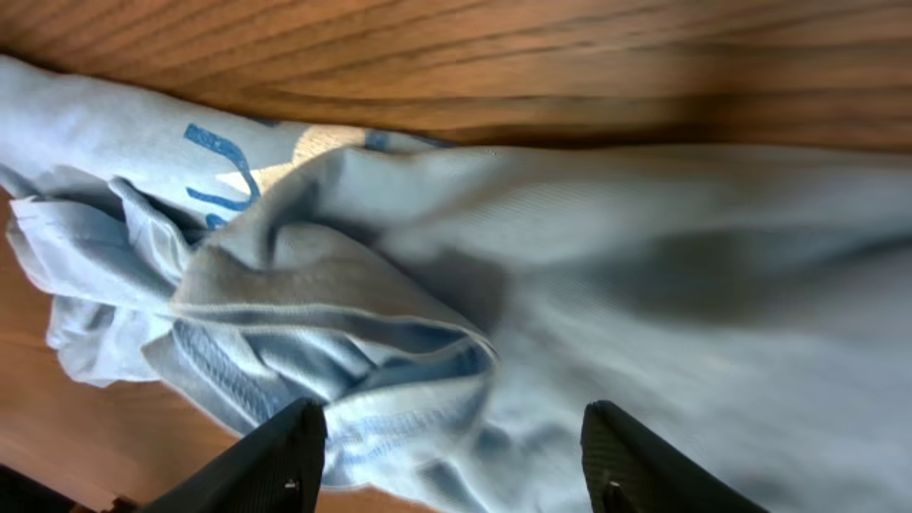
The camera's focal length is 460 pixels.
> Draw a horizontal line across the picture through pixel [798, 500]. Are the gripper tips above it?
Yes.
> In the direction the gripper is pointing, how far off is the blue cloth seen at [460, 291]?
Approx. 0.053 metres.
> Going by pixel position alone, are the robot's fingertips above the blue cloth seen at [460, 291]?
No.
